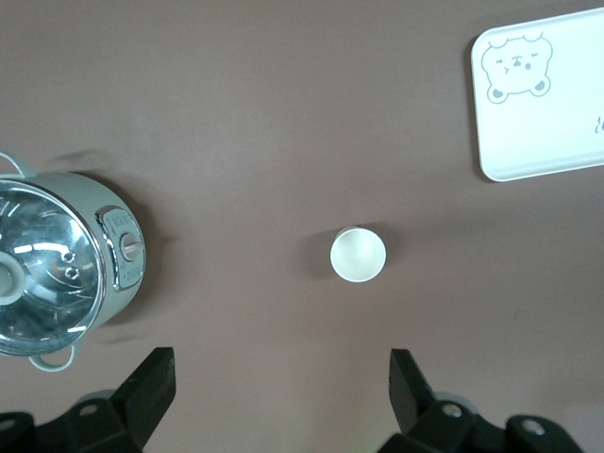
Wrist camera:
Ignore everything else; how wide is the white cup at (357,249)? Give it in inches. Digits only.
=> 3.0
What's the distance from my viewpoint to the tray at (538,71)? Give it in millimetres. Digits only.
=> 537
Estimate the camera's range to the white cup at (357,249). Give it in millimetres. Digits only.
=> 558
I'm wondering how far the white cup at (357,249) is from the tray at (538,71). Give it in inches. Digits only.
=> 14.8
